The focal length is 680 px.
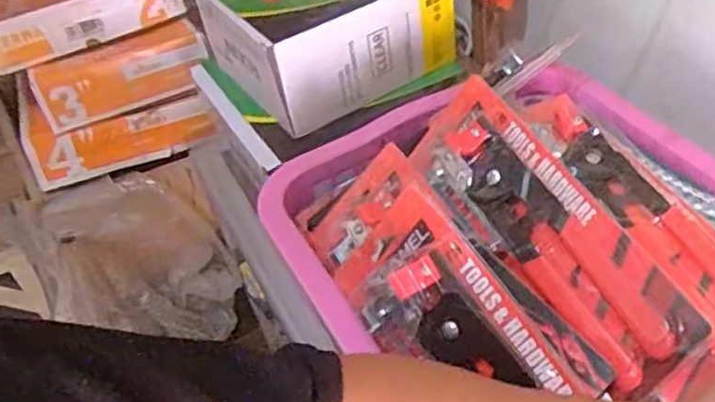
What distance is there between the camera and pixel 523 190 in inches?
17.38

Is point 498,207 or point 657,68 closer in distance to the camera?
point 498,207

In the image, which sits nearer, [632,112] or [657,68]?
[632,112]

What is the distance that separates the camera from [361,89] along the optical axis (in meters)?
0.642

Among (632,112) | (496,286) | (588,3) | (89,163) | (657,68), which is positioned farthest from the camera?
(89,163)

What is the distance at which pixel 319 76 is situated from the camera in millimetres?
612

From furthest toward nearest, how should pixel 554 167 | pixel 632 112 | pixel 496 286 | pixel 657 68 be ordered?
pixel 657 68 → pixel 632 112 → pixel 554 167 → pixel 496 286

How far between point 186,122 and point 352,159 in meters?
0.359

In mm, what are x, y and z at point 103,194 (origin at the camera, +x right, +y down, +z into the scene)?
(-301, -8, 861)

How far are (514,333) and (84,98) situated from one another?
2.013ft

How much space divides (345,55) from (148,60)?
0.318 metres

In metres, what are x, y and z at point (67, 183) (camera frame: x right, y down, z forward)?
(-0.339, -0.021, 0.853)

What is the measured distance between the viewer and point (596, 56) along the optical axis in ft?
2.579

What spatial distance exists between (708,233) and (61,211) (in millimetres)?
716

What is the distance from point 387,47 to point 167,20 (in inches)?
14.35

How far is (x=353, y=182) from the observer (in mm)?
535

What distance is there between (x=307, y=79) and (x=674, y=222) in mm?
330

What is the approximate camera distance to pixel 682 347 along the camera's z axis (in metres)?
0.361

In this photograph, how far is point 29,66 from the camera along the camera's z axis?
2.761 ft

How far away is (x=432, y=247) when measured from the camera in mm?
404

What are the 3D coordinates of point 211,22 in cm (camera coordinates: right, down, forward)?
(-13.7, -16.9, 66.5)

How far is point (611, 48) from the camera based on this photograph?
76.0 centimetres

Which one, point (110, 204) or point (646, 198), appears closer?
point (646, 198)
